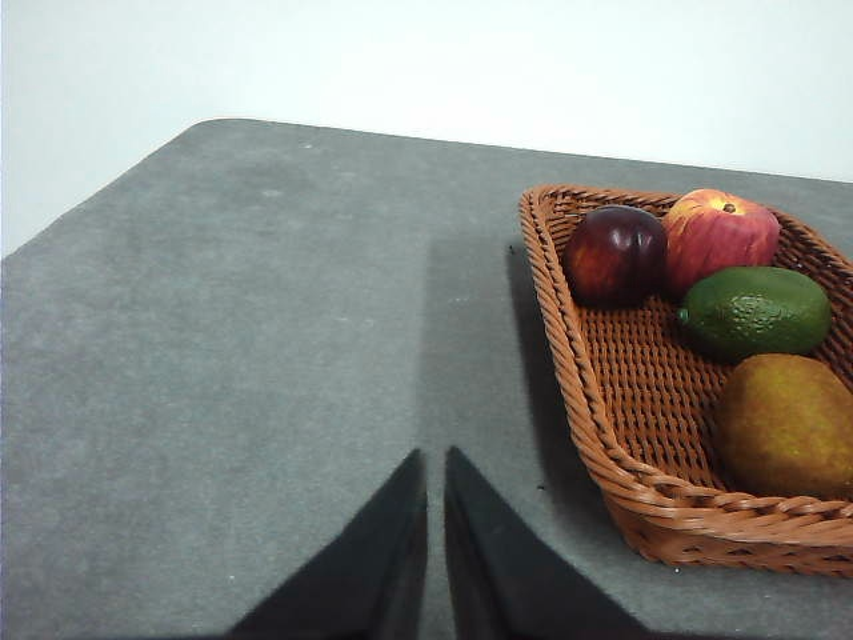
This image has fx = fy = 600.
How far should the jaws open to grab the dark purple fruit at (x=616, y=255)? Reply in plain English. Approximately 2.3 inches.
What's the straight distance from the green fruit at (x=756, y=311) over to the brownish-orange fruit at (x=787, y=424)? Reply in plain English. Just about 3.9 inches.
Which one is farther, camera-wise: the brownish-orange fruit at (x=787, y=424) or the green fruit at (x=756, y=311)? Reply in plain English. The green fruit, by depth.
What's the distance from my viewpoint to the dark purple fruit at (x=616, y=255)? Reply in plain English. Maybe 14.2 inches.
